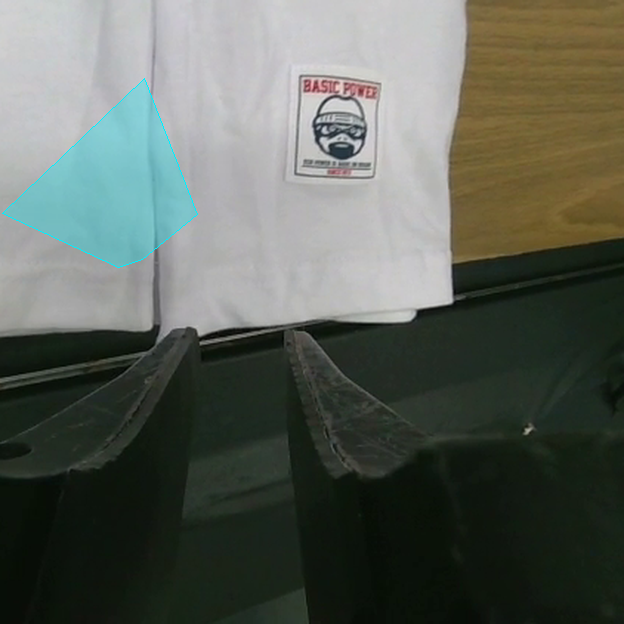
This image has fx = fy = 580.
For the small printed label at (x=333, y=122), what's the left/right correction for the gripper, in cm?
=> 3.2 to the right
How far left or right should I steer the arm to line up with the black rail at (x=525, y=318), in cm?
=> 13.8 to the right
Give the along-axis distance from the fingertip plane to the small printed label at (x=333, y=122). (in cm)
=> 9.7
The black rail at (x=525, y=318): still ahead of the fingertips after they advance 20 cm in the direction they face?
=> No.
